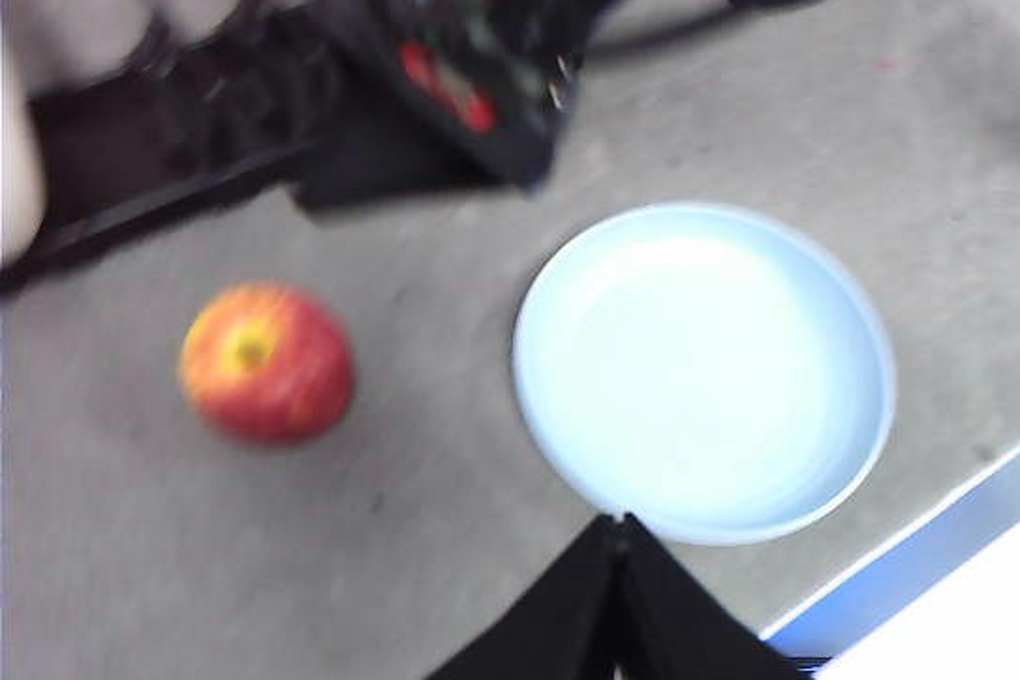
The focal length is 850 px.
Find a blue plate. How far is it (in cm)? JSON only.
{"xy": [703, 363], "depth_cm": 46.1}
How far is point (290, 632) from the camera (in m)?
0.38
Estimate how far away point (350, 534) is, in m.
0.40
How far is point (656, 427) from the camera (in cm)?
44.0
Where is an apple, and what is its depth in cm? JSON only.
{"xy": [265, 354], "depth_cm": 37.5}
